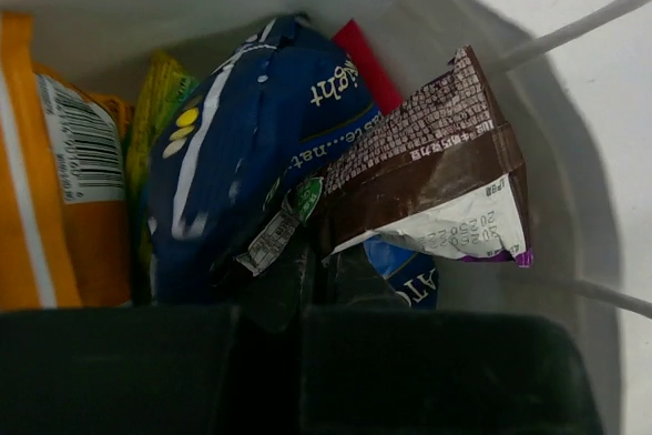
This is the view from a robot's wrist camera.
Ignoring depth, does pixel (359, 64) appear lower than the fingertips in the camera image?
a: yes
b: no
b: no
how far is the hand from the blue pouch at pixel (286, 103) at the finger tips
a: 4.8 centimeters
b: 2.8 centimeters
a: 4.8 centimeters
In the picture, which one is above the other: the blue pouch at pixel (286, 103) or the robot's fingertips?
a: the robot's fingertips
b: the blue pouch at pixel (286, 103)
b: the blue pouch at pixel (286, 103)
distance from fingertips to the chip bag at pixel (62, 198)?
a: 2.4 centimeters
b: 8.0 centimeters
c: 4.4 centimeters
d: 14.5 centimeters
b: 8.0 centimeters
